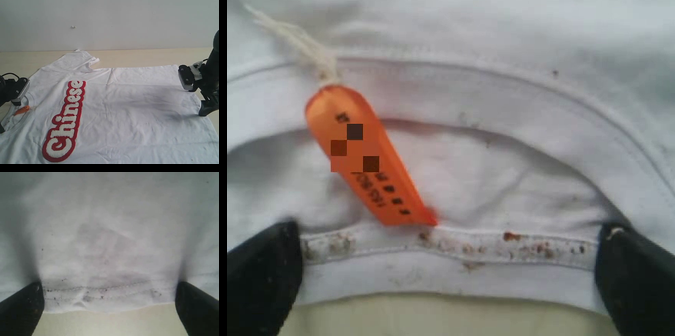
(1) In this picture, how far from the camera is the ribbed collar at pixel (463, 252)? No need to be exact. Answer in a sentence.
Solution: The distance from the camera to the ribbed collar at pixel (463, 252) is 13 cm.
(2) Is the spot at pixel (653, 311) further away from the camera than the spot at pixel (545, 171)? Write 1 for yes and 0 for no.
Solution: 0
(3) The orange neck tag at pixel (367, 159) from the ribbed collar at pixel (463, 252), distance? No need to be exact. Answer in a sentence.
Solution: The vector from the orange neck tag at pixel (367, 159) to the ribbed collar at pixel (463, 252) has a length of 5 cm.
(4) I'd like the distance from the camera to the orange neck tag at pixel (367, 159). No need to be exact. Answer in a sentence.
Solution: The camera's distance to the orange neck tag at pixel (367, 159) comes out to 10 cm.
